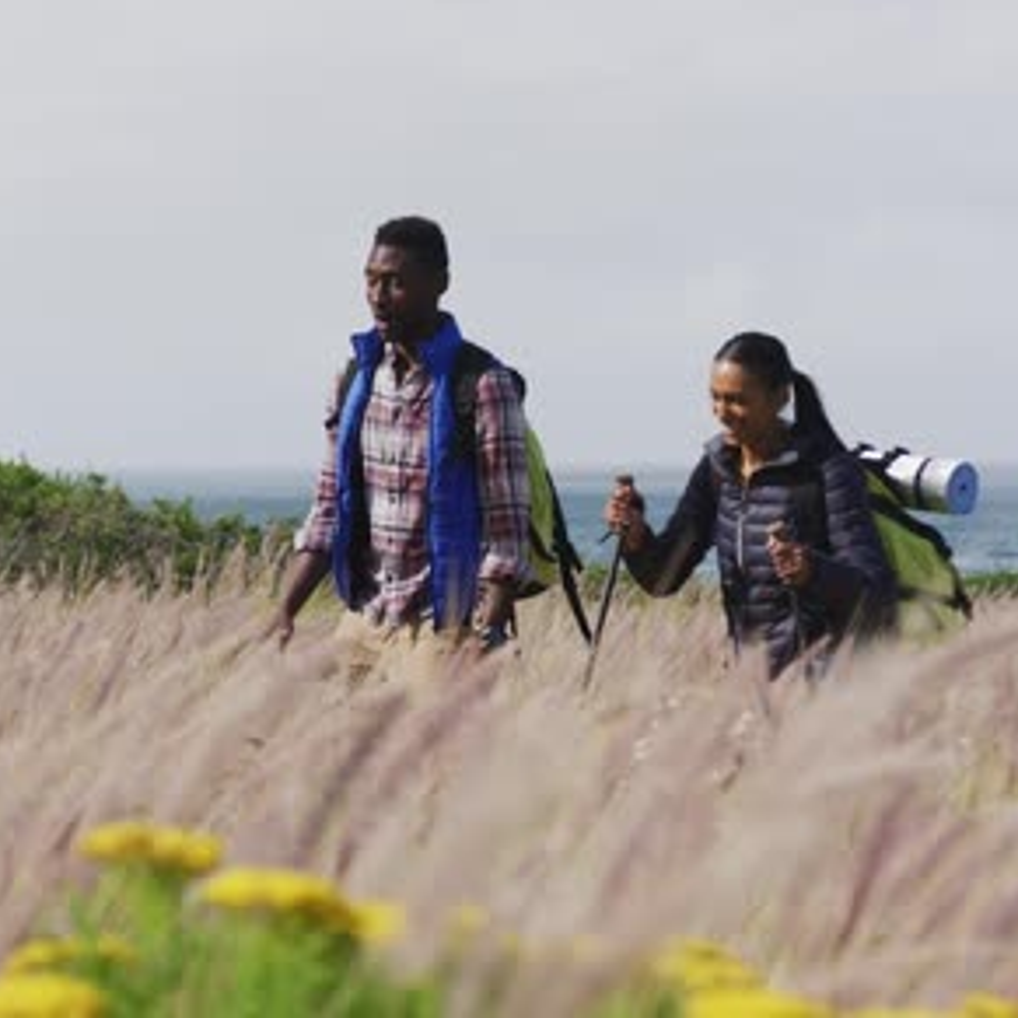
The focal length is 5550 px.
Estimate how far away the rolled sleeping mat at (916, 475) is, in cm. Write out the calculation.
Endpoints: (853, 453), (981, 480)
Actual span ≈ 28.6 cm
Span in pixels = √((981 − 853)² + (480 − 453)²) = 131 px
Distance from the camera = focal length × actual span / span in pixels = 5550 × 28.6 / 131 = 1211.7 cm
